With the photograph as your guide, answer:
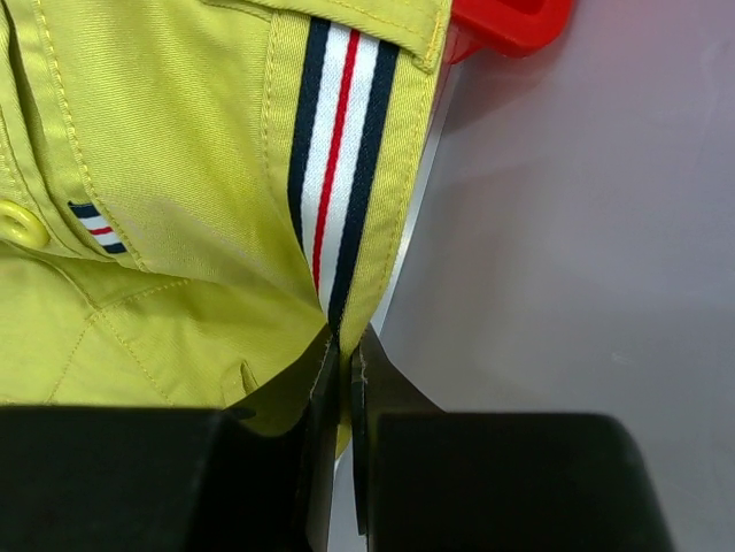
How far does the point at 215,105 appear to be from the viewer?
10.3cm

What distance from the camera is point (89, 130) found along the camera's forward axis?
0.105 m

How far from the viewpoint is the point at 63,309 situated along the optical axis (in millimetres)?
177

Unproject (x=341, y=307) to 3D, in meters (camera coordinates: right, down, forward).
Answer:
(-0.007, 0.006, 0.112)

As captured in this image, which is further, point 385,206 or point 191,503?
point 385,206

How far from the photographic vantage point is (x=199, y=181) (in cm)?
11.1

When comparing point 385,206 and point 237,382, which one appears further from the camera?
point 237,382

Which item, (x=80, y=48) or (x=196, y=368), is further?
(x=196, y=368)

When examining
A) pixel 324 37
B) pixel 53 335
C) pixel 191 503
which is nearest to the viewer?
pixel 191 503

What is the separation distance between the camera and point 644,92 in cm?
15.9

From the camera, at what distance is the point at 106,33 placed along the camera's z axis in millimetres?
96

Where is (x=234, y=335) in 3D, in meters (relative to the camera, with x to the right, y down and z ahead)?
(-0.053, 0.021, 0.180)

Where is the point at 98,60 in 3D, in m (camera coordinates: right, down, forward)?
(-0.059, -0.049, 0.098)

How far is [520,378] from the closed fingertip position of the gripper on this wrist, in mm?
77

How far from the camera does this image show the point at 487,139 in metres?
0.248

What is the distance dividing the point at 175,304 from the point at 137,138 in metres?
0.089

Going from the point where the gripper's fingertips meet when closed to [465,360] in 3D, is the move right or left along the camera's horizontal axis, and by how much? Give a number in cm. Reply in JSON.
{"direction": "right", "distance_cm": 5.3}

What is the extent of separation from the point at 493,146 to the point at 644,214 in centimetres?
11.0

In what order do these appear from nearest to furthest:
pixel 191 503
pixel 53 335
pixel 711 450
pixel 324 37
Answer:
1. pixel 191 503
2. pixel 324 37
3. pixel 711 450
4. pixel 53 335

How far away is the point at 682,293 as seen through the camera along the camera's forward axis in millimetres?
129

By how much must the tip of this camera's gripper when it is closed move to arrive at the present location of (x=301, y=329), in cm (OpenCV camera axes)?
(-1.9, 0.1, 2.1)

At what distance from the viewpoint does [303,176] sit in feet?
0.331

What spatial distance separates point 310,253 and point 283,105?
3.4 centimetres

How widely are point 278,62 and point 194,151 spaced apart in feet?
0.103

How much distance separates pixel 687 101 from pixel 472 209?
0.369ft

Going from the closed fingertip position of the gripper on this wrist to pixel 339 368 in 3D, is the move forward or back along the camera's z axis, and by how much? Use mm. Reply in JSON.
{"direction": "back", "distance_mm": 44}
